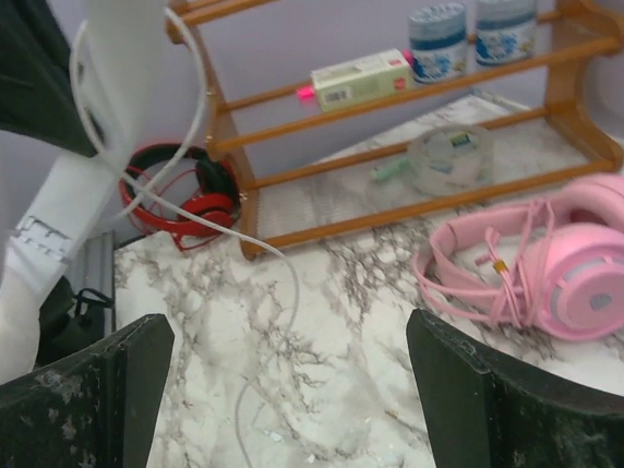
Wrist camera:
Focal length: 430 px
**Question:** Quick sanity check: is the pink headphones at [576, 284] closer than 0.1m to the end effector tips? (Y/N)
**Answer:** N

